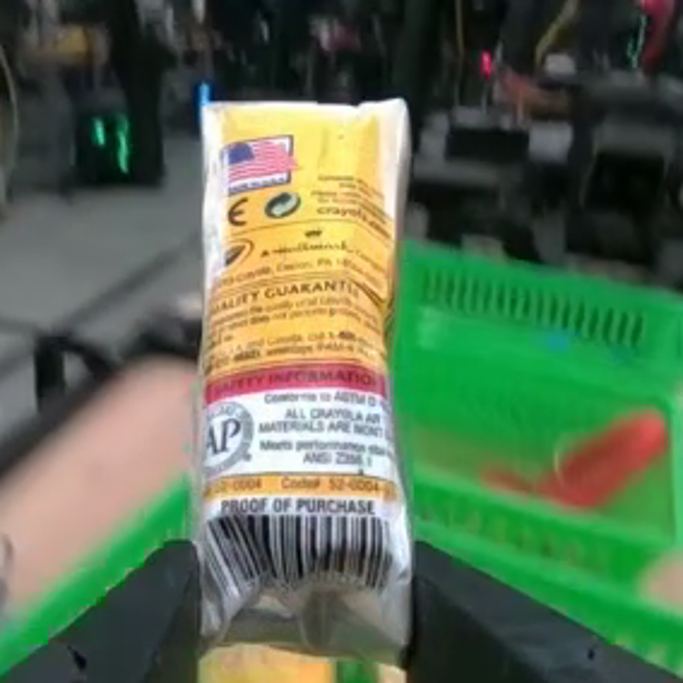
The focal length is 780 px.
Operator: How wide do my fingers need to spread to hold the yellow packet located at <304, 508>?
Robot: 2.5 cm
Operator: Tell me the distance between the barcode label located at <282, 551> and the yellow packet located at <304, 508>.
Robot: 0.6 cm
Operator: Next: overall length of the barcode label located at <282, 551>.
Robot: 2.3 cm
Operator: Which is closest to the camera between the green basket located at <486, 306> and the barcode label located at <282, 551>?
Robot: the barcode label
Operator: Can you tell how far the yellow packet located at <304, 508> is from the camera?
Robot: 9.3 cm
